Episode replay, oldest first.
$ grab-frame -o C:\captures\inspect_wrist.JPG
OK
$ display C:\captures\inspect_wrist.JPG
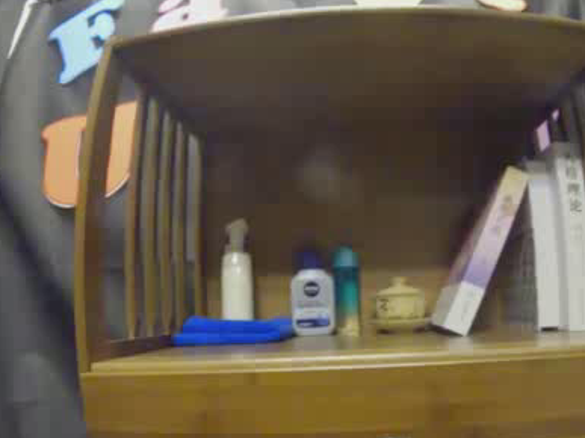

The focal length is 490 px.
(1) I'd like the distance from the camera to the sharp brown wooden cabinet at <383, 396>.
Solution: The sharp brown wooden cabinet at <383, 396> sits about 348 millimetres away.
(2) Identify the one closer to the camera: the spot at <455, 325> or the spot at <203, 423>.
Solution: Pretty sure it's the spot at <203, 423>.
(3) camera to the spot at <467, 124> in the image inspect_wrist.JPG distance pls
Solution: Its depth is about 743 millimetres.
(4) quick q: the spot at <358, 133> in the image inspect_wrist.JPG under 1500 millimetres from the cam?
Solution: Yes
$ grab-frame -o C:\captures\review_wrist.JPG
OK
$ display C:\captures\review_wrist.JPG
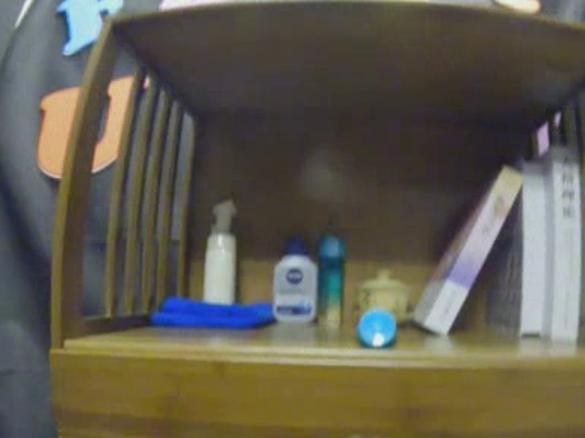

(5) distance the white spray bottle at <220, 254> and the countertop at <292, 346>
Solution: Around 343 millimetres, point to point.
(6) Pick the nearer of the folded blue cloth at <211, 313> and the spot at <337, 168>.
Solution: The folded blue cloth at <211, 313>, by the look of it.
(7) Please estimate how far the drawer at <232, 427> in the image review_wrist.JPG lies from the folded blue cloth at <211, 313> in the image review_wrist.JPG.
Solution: approx 250 millimetres
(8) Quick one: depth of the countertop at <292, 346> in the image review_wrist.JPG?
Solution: Looks like 386 millimetres.
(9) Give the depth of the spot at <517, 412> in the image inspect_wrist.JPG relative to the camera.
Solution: I'd say 328 millimetres.
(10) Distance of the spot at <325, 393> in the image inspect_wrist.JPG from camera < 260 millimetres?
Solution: No
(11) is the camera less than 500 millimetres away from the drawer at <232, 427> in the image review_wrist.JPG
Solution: Yes
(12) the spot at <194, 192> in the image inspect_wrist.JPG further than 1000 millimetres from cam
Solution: No
